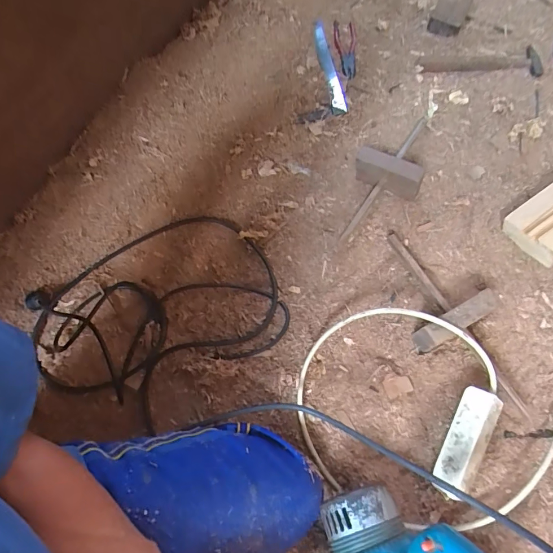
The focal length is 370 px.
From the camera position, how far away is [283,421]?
24.05 inches

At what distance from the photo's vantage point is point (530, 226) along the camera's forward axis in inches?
26.40

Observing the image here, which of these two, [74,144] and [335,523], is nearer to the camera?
[335,523]

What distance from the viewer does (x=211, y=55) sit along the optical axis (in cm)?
90.4

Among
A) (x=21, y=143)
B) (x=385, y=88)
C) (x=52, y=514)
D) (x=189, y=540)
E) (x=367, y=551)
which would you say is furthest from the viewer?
(x=385, y=88)

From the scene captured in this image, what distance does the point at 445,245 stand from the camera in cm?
70.4

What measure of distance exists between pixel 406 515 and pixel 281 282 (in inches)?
16.78

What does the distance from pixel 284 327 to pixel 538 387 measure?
0.437 metres

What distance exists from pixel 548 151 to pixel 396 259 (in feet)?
1.412

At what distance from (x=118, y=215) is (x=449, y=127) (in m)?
0.750

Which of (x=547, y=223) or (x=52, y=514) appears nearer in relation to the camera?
(x=52, y=514)

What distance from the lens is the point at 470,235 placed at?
710 millimetres

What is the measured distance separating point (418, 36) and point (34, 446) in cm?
117.9

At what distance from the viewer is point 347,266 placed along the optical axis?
2.321 ft

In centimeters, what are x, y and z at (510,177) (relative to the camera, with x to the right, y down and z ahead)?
(49.0, -20.7, 76.9)

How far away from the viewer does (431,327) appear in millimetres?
582

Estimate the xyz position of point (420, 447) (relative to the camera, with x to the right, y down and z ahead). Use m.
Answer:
(0.229, 0.271, 0.584)

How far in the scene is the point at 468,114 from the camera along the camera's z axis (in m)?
0.851

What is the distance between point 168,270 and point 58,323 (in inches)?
8.45

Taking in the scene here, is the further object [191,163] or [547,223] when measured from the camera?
[191,163]

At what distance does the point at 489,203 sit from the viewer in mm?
748

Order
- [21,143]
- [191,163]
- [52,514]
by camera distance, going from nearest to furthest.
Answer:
1. [52,514]
2. [21,143]
3. [191,163]

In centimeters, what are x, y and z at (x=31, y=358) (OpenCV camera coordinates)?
(-23.4, 7.9, 35.3)
